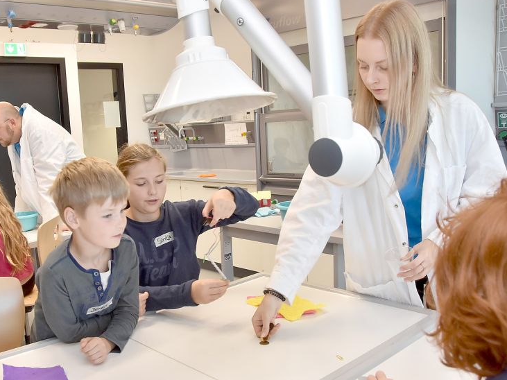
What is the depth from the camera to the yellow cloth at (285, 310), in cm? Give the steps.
Opposite edges: (247, 304), (323, 305)
Real span parallel to the image plane ≈ 21.4 cm
Span in the image = sqrt((323 - 247)^2 + (305 - 304)^2) = 76 px
Focal length ≈ 510 px
Depth = focal length * real span / span in the image = 510 * 21.4 / 76 = 143.6 cm
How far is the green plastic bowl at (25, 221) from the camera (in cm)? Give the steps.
Opposite edges: (15, 214), (38, 214)
Real span parallel to the image plane ≈ 14.9 cm
Span in the image = 38 - 15 = 23 px
Depth = focal length * real span / span in the image = 510 * 14.9 / 23 = 330.4 cm
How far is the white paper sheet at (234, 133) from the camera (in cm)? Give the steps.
Opposite edges: (224, 132), (246, 132)
Real span parallel to the image plane ≈ 23.0 cm
Span in the image = 246 - 224 = 22 px
Depth = focal length * real span / span in the image = 510 * 23.0 / 22 = 533.2 cm
